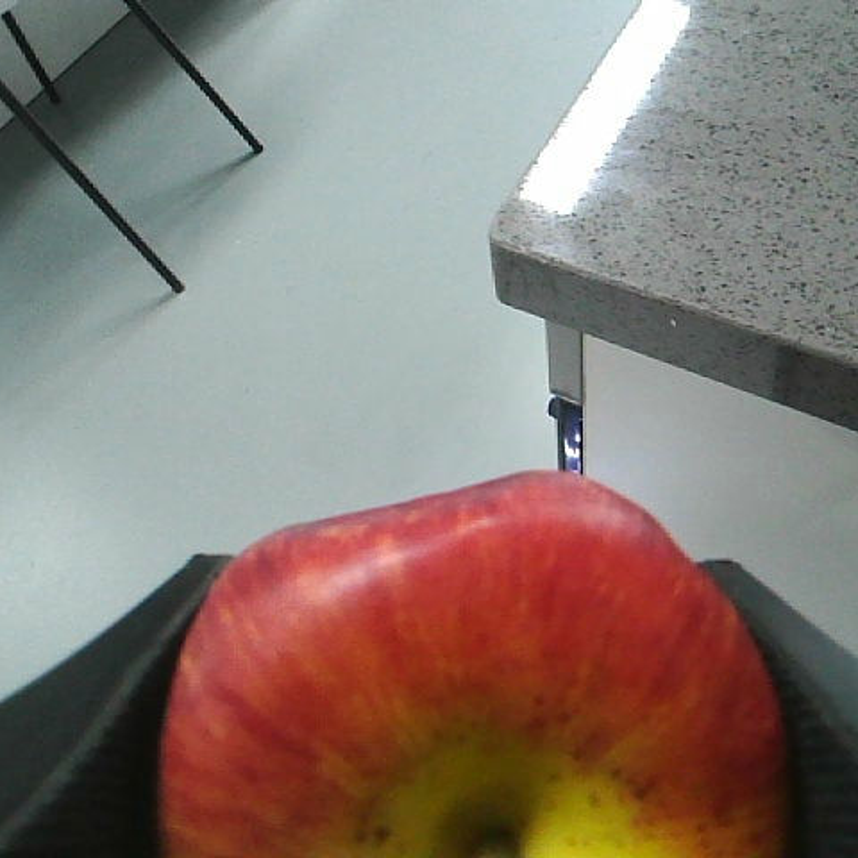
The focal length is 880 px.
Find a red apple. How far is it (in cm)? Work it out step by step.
Position in the image: (472, 689)
Edges: (177, 664), (764, 664)
Apparent size = 764 - 177 = 587 px
True size: about 5.9 cm
Depth = focal length * true size / apparent size = 880 * 5.9 / 587 = 8.8 cm
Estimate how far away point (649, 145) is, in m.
0.379
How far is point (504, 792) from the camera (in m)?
0.087
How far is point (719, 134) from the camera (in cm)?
37.8
